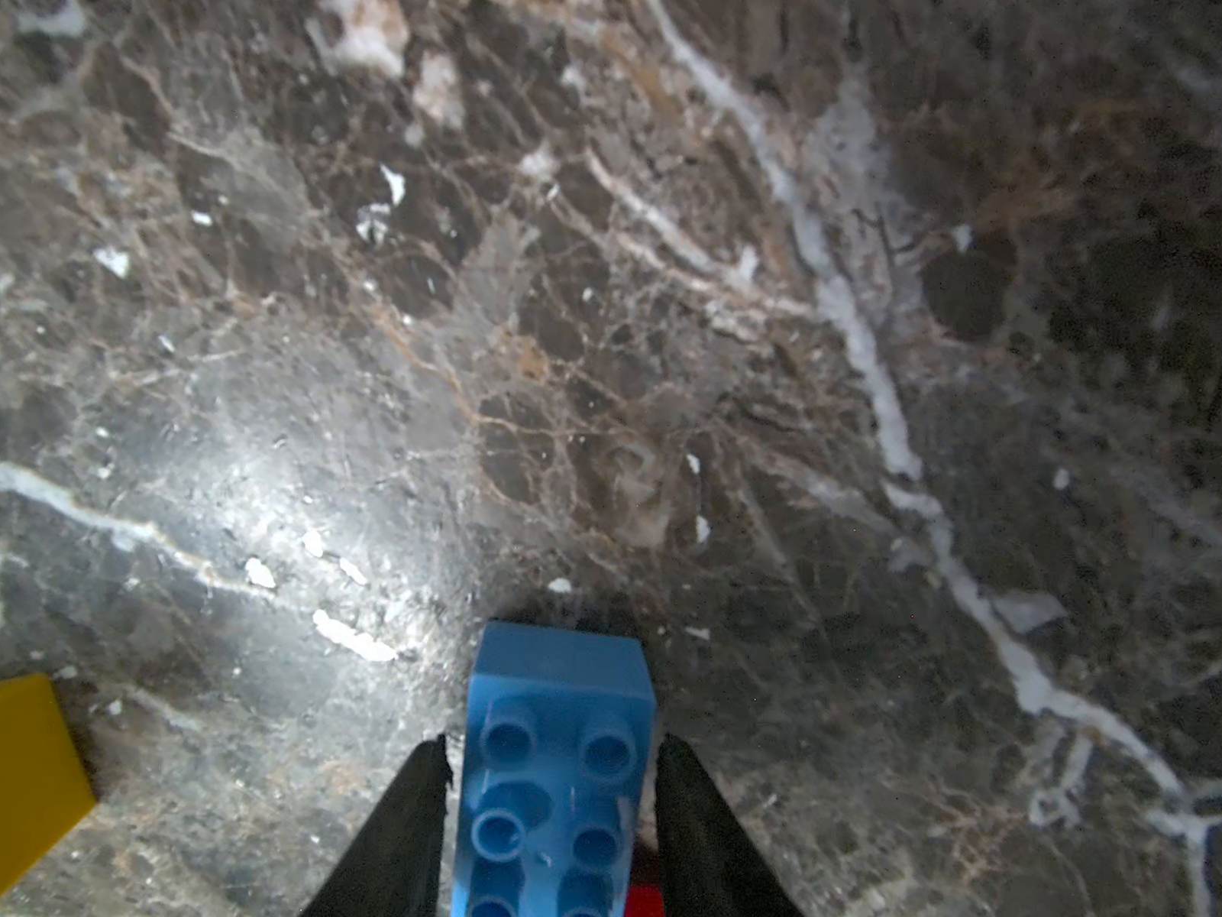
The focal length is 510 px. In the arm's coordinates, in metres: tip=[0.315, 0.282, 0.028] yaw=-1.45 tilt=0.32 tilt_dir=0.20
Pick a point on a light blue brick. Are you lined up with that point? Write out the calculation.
Light blue brick: at (561, 701)
Spot straight below the gripper: (544, 764)
Gap right in the picture ~ 0.003 m
Gap up in the picture ~ 0.017 m
Picture right, in the arm's axes = (cos(yaw), sin(yaw)) = (cos(-1.45), sin(-1.45)) = (0.121, -0.993)
Picture up, in the arm's axes = (-sin(yaw), cos(yaw)) = (0.993, 0.121)
Move = gap right * picture right + gap up * picture up = 0.003 * (0.121, -0.993) + 0.017 * (0.993, 0.121) = (0.017, -0.001) m
New position = tip + move = (0.315, 0.282) + (0.017, -0.001) = (0.332, 0.281) m
Distance to move = sqrt(0.017**2 + (-0.001)**2) = 0.017 m
Lined up (within 0.02 m)? 0.017 < 0.02, so yes
